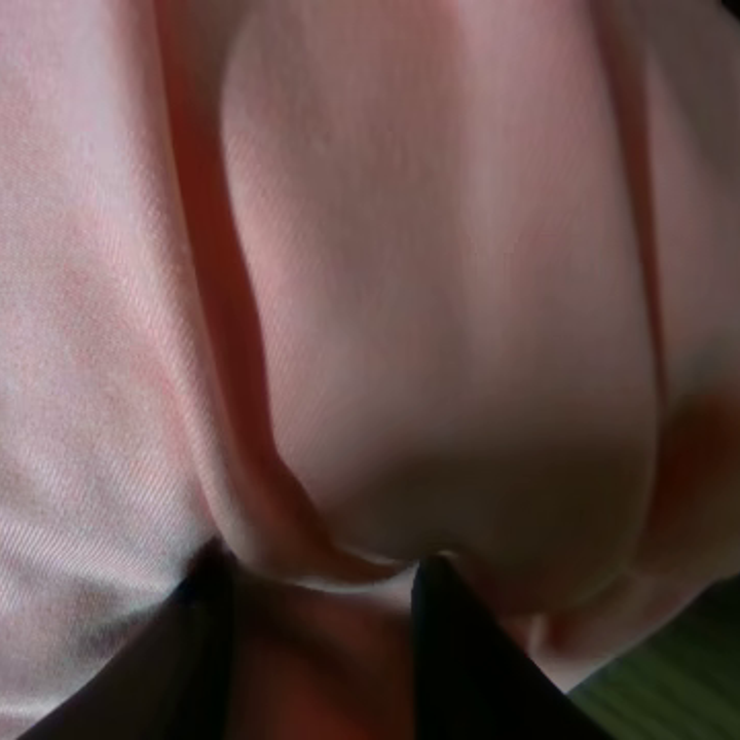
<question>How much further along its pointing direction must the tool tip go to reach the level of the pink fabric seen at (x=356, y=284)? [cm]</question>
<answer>Approximately 1.0 centimetres.</answer>
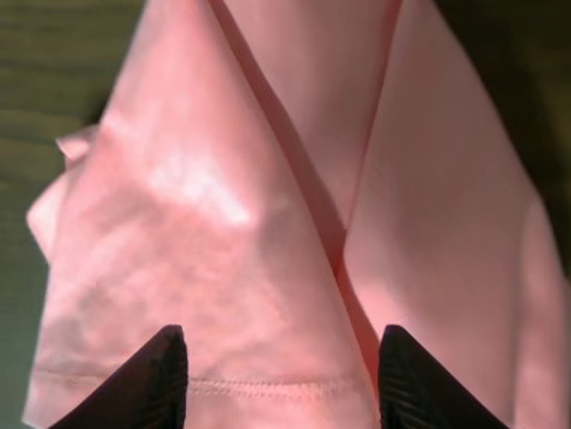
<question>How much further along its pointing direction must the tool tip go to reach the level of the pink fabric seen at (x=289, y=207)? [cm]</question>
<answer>Approximately 5.1 centimetres.</answer>
